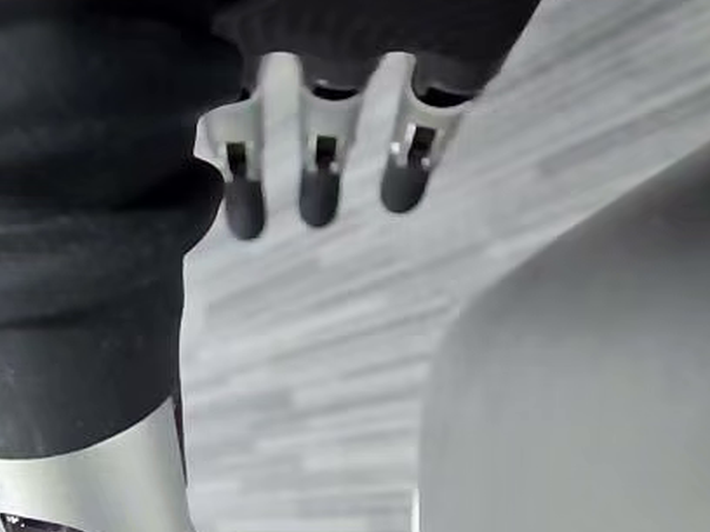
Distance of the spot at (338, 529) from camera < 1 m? Yes.
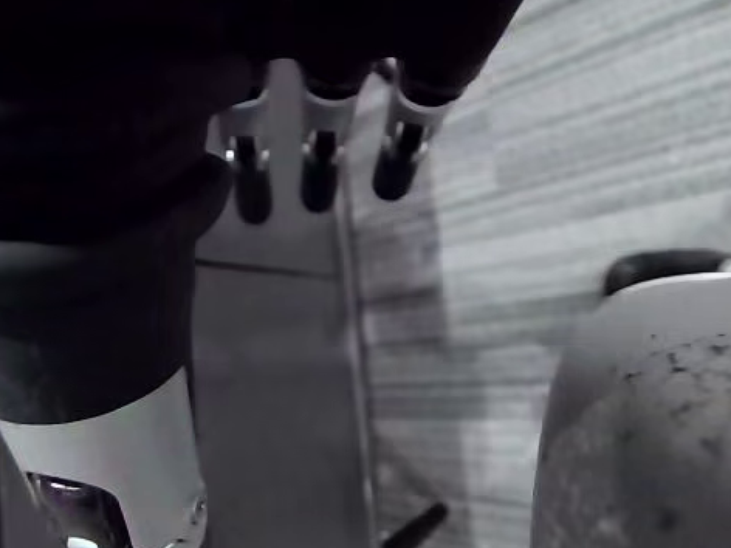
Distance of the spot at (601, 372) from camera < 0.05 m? No.
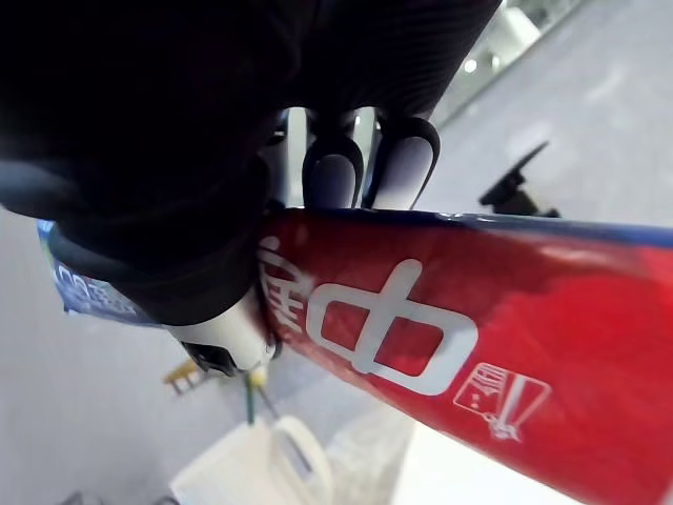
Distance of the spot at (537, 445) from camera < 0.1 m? Yes.
